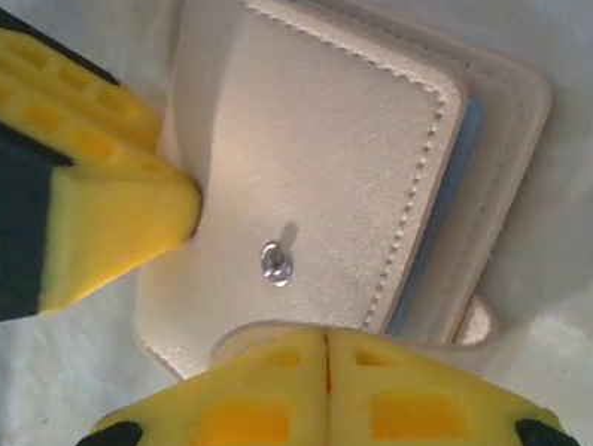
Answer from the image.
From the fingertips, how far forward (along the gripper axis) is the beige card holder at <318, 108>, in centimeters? Roughly 3.0 cm.
